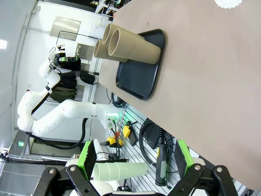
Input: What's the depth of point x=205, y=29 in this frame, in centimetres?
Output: Looks like 31.7 cm.
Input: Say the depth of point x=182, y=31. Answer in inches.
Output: Roughly 15.5 in from the viewpoint.
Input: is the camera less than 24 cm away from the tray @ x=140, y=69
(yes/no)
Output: no
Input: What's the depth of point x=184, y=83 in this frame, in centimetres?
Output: About 37.5 cm from the camera.
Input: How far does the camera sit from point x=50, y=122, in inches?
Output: Roughly 32.4 in.
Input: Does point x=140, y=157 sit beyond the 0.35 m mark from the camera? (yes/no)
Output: yes
